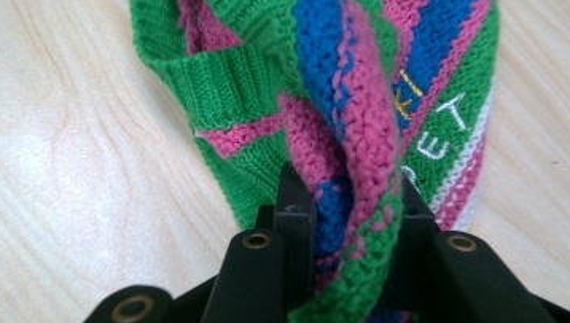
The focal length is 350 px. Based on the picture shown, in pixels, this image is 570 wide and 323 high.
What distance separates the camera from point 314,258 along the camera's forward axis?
3.10 inches

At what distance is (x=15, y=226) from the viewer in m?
0.123

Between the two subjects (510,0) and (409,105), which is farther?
(510,0)

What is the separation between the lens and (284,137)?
0.097m

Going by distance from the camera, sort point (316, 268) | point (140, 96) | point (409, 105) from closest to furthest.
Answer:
point (316, 268)
point (409, 105)
point (140, 96)

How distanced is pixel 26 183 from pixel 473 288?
14.1 cm

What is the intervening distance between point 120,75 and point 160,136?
2.9cm

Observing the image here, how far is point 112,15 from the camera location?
13.8cm

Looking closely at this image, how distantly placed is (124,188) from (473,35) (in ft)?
0.424

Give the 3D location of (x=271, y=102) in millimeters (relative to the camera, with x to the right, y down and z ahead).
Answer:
(-4, -17, 100)

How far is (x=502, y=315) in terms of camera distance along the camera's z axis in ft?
0.161

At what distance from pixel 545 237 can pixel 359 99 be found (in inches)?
4.06

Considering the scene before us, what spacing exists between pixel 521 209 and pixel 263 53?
0.111 meters

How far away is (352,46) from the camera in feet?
0.250

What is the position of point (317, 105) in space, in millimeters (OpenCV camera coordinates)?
(7, -13, 78)

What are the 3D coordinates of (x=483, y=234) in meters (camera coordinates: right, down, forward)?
(0.072, 0.027, 0.122)

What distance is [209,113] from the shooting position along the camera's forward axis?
99 millimetres

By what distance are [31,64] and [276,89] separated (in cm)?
10.2

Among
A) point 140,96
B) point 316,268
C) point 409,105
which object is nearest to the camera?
point 316,268

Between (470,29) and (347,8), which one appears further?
(470,29)

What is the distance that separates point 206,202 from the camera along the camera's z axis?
0.124 m

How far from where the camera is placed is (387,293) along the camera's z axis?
7.8 centimetres

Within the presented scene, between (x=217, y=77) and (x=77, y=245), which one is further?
(x=77, y=245)
